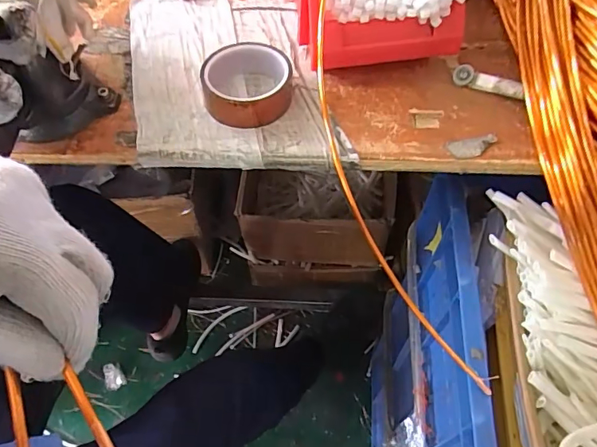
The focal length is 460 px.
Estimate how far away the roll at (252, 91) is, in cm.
47.1
